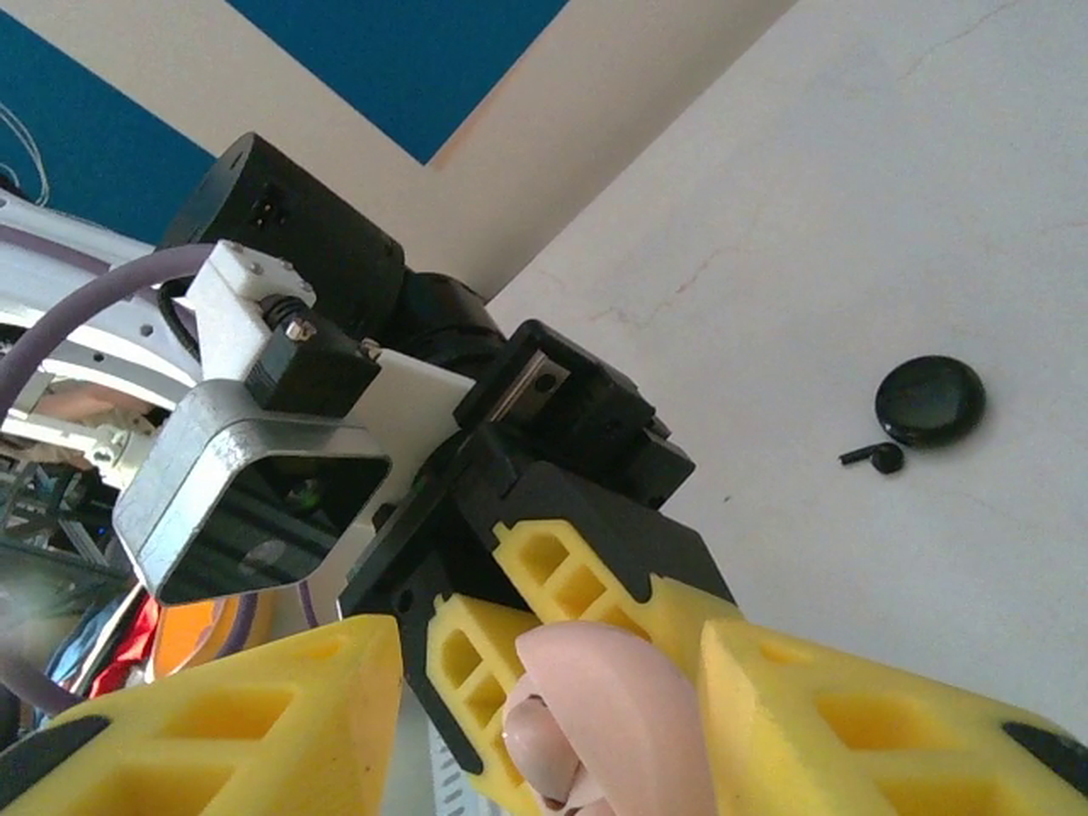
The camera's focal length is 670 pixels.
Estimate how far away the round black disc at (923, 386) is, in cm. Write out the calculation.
Actual size ~ 4.4 cm
Edge pixels: (910, 360), (948, 436)
Size in pixels = sqrt((948 - 910)**2 + (436 - 360)**2) = 85 px
Distance = focal length * actual size / size in pixels = 670 * 4.4 / 85 = 34.7 cm
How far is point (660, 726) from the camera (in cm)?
9.9
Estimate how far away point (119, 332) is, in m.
0.306
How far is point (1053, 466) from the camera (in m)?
0.294
